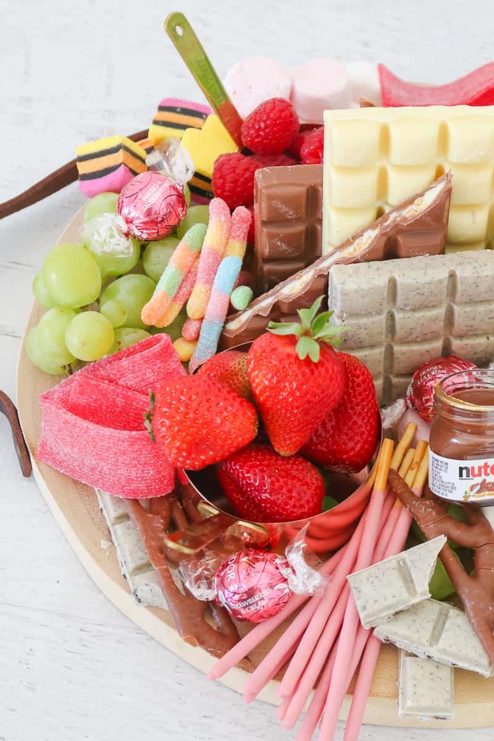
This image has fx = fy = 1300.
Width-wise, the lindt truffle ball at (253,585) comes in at 2.7 centimetres.
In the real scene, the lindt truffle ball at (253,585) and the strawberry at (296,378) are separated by 7.4 centimetres, point to point.
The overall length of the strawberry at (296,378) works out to 5.8 centimetres.
